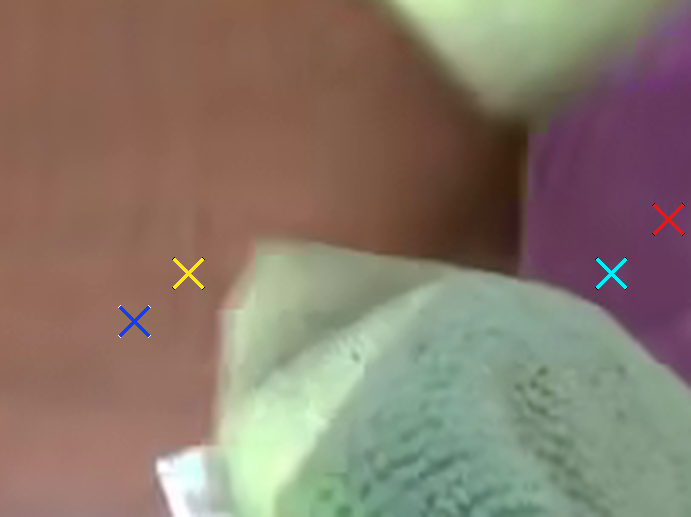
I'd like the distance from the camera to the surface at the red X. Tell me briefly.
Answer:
It's about 312 mm away.
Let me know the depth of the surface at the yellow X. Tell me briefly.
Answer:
400 mm, roughly.
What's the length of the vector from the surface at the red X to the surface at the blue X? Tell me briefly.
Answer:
That's roughly 191 mm.
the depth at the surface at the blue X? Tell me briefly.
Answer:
Estimated at 401 mm.
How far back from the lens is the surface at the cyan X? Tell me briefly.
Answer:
Estimated at 323 mm.
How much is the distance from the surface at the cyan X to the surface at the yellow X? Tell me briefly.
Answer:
Roughly 153 mm.
